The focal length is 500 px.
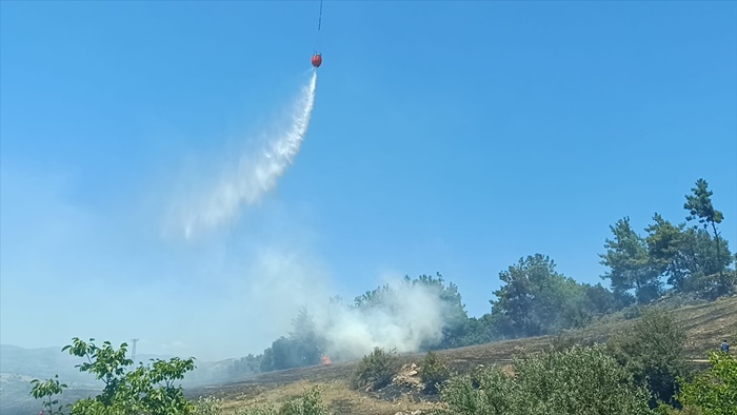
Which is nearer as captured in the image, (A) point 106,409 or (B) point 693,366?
(A) point 106,409

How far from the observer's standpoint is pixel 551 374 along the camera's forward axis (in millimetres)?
27734

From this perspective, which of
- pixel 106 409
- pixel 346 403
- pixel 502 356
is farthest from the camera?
pixel 502 356

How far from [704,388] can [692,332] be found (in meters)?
33.1

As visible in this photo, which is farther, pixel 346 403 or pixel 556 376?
pixel 346 403

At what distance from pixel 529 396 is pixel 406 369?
44.5 m

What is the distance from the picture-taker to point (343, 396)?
202ft

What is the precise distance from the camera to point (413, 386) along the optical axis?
200 ft

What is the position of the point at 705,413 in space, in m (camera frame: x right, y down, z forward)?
(18.52, 11.30, 27.42)

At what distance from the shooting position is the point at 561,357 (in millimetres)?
29047

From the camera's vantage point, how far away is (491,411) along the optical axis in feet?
87.4

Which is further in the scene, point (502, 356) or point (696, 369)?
point (502, 356)

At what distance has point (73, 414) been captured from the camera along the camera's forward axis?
2333 cm

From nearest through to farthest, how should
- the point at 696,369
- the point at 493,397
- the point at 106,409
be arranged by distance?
the point at 106,409 < the point at 493,397 < the point at 696,369

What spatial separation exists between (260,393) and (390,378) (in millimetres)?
19623

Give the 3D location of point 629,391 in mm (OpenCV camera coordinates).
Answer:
(12585, 8873, 24125)

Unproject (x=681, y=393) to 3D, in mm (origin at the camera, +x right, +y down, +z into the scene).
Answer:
(20262, 12021, 32312)

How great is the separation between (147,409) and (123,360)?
2.90 metres

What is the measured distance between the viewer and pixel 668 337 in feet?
139

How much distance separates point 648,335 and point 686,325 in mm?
24600

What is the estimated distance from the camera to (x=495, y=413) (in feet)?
87.1

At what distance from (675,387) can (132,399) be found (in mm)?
39972

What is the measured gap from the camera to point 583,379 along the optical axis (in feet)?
79.9
